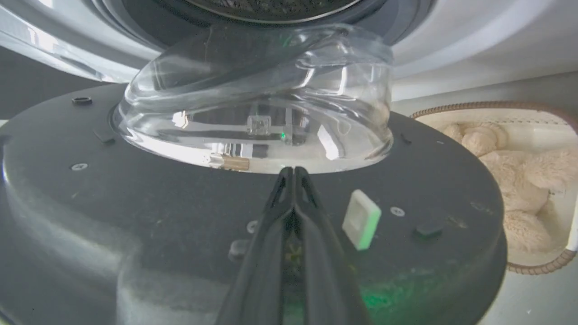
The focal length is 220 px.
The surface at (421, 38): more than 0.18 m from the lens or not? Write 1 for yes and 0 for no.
1
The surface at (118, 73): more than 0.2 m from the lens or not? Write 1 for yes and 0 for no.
1
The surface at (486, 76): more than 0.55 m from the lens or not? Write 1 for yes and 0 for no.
0
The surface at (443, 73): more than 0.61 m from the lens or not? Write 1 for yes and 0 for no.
0
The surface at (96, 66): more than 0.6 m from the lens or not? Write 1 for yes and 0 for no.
0
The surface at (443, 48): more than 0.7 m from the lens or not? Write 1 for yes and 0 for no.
0
